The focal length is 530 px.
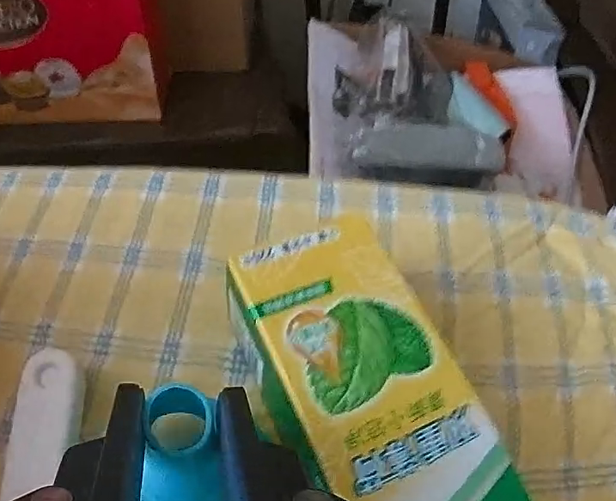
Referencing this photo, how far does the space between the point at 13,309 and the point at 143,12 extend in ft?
1.244

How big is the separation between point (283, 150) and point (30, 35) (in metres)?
0.311

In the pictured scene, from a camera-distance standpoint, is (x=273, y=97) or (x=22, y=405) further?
(x=273, y=97)

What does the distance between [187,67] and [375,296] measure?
544mm

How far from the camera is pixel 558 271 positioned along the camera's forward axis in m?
0.249

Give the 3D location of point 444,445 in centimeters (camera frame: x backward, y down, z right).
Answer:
(-14.9, 5.7, 4.4)

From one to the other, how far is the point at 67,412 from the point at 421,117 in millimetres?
462

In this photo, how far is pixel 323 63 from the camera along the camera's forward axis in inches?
22.36

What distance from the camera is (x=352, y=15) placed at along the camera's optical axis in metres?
0.860

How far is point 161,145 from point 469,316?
0.441 m

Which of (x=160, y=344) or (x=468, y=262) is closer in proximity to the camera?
(x=160, y=344)

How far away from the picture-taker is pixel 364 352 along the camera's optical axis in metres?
0.167

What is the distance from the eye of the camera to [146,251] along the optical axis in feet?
0.782

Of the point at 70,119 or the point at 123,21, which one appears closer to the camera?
the point at 123,21

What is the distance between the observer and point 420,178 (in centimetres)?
49.8

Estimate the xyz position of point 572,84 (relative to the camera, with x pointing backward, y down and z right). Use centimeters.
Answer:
(-63.1, -21.7, 37.1)

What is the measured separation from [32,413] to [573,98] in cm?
69.9

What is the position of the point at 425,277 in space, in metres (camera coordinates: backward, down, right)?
(-0.241, 0.012, 0.055)

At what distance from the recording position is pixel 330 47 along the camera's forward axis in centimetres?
58.2

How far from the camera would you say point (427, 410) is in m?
0.156

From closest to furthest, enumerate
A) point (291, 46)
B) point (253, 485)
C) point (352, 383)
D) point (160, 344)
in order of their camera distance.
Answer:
point (253, 485), point (352, 383), point (160, 344), point (291, 46)

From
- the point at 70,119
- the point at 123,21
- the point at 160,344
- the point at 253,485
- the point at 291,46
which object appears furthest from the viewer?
the point at 291,46

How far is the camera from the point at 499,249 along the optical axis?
254 millimetres
